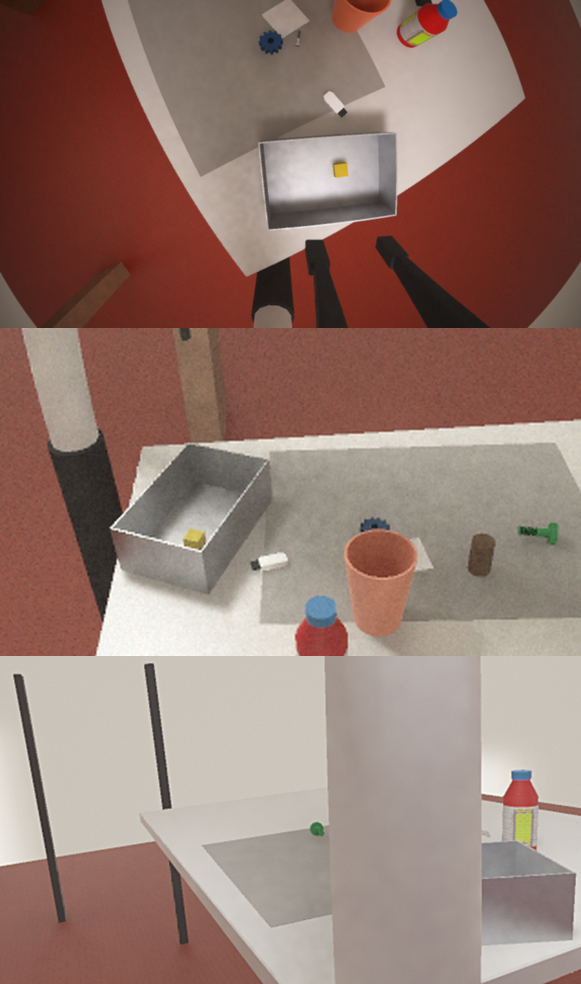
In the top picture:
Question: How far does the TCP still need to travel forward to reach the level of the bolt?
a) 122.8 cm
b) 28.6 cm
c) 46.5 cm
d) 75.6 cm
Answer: b) 28.6 cm

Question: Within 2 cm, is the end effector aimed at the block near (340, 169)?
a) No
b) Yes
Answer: a) No

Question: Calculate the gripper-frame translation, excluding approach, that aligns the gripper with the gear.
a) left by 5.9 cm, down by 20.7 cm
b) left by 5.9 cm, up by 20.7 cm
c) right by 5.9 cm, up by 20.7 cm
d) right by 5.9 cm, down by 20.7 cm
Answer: b) left by 5.9 cm, up by 20.7 cm

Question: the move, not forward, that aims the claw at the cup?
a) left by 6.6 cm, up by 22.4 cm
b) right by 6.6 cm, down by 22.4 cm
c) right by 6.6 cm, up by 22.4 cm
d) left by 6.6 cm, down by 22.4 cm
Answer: c) right by 6.6 cm, up by 22.4 cm

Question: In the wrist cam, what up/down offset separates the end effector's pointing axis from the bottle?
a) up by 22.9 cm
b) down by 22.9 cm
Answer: a) up by 22.9 cm

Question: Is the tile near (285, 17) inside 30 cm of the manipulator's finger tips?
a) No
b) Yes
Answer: a) No

